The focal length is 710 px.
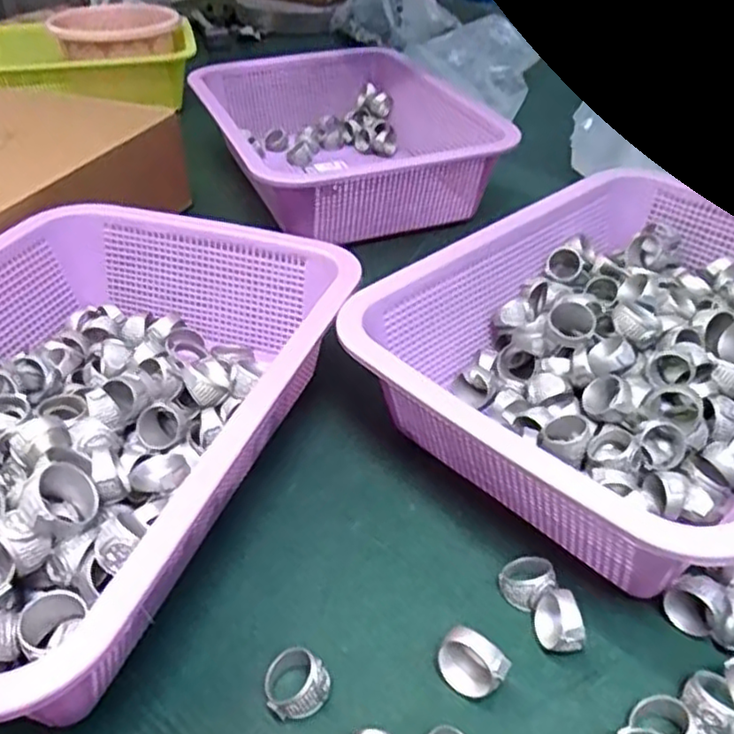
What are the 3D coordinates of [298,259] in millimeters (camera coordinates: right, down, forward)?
(-42, -66, 437)

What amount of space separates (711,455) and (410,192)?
1.017 ft

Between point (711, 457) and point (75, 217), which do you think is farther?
point (75, 217)

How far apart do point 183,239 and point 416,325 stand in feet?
0.553

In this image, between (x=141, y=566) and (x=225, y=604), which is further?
(x=225, y=604)

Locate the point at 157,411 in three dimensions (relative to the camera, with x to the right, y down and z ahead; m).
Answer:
(-0.115, 0.025, 0.389)

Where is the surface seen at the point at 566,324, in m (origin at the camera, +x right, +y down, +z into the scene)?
(0.114, -0.024, 0.402)

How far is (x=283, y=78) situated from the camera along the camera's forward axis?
0.761m

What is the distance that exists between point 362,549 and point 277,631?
59 mm

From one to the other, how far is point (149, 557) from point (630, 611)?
0.215 metres

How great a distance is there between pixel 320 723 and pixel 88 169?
0.419m

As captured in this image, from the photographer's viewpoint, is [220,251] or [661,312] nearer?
[661,312]

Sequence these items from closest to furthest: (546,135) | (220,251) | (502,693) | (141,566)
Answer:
(141,566) < (502,693) < (220,251) < (546,135)

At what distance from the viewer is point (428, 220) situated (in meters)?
0.601

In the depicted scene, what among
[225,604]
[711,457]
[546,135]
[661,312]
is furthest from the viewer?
[546,135]

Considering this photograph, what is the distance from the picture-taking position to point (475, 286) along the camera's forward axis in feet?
1.430

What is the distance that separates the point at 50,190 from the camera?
49.6cm

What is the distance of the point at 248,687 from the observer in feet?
0.968

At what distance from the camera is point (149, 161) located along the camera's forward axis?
600 millimetres

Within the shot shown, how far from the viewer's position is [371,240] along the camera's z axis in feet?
1.947

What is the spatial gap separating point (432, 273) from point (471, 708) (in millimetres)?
229

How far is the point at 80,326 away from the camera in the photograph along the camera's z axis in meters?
0.462

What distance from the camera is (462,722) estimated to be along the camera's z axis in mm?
282
